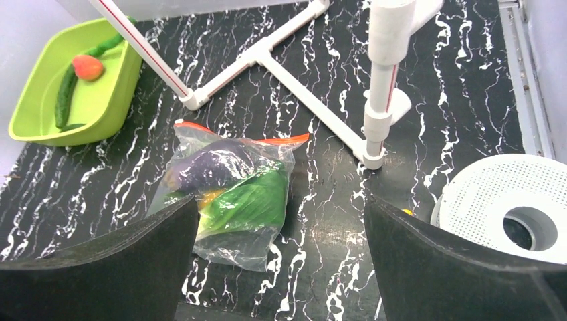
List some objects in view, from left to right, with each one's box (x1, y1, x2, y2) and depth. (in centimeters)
- green plastic basin: [9, 19, 142, 146], 73.4 cm
- green cucumber: [55, 17, 136, 132], 78.1 cm
- white PVC pipe frame: [90, 0, 443, 169], 22.1 cm
- purple eggplant: [164, 139, 263, 194], 43.5 cm
- green leafy vegetable: [197, 162, 288, 240], 42.8 cm
- white perforated round object: [437, 154, 567, 264], 36.5 cm

